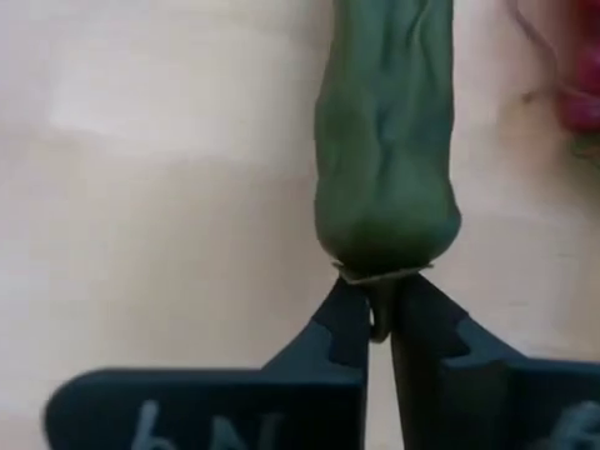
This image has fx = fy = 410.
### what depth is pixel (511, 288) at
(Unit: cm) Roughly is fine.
15 cm

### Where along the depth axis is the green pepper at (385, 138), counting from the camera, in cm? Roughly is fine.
9 cm

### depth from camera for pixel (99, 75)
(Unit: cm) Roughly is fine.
13 cm

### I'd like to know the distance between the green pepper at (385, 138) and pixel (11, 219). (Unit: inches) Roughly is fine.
5 in

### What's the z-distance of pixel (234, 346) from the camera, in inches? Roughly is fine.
6 in

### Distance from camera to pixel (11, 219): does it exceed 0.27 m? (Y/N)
N

